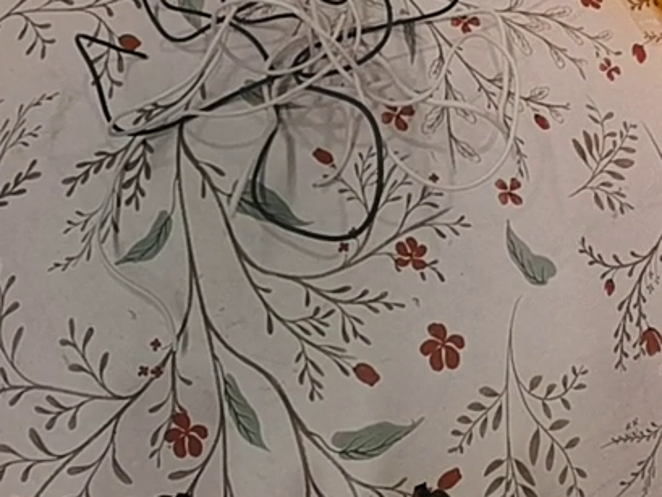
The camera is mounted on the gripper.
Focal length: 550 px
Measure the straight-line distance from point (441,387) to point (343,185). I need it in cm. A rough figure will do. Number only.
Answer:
8
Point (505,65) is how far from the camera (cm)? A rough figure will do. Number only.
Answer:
22
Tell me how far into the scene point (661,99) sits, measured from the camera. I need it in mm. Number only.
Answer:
234
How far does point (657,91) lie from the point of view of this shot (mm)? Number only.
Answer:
235
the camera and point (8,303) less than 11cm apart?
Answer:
no
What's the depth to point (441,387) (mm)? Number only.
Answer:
191
